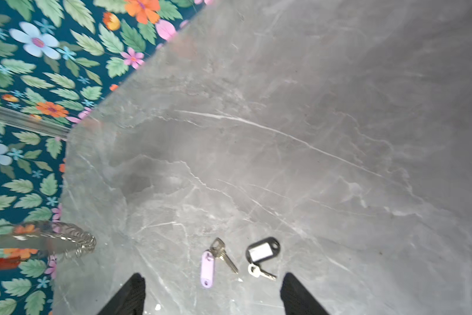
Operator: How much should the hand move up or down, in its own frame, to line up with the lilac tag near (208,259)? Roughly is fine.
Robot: Down 6 in
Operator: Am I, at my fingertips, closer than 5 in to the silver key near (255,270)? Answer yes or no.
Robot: No
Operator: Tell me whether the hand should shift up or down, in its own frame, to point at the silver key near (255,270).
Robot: Down
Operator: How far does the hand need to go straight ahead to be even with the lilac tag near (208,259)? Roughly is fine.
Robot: Approx. 6 in
